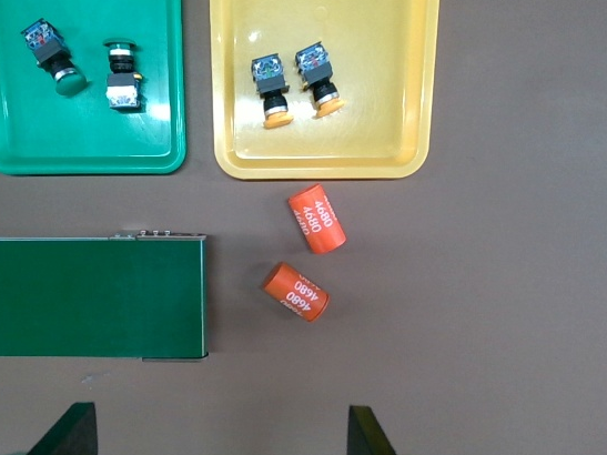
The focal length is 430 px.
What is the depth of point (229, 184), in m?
0.56
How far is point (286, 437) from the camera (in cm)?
64.6
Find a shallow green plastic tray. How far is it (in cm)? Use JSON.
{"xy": [38, 131], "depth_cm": 54.8}
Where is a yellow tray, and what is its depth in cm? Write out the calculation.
Position in the image: (378, 36)
Edge pixels: (213, 86), (432, 86)
Apparent size = 432 - 213 = 219 px
Physical size ≈ 26.4 cm
Distance = focal length · physical size / apparent size = 430 · 26.4 / 219 = 51.8 cm
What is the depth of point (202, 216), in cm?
57.4
